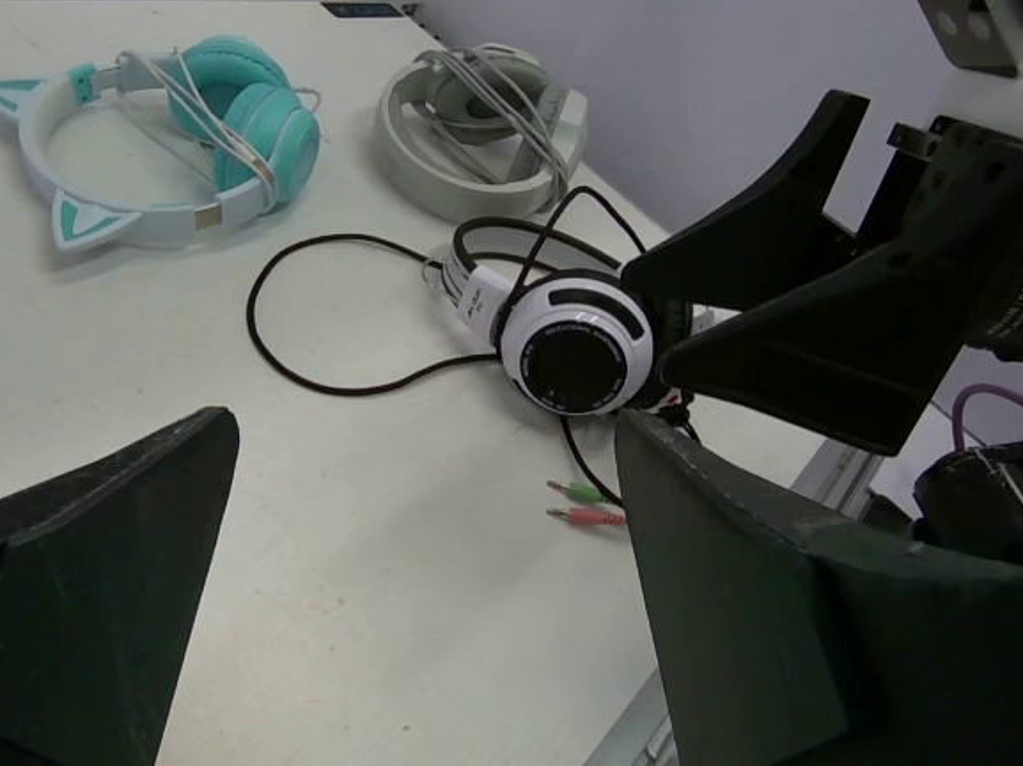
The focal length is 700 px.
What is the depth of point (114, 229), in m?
0.410
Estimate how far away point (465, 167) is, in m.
0.659
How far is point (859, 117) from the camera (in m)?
0.285
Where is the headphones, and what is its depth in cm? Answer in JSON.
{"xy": [234, 101], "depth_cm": 47.0}
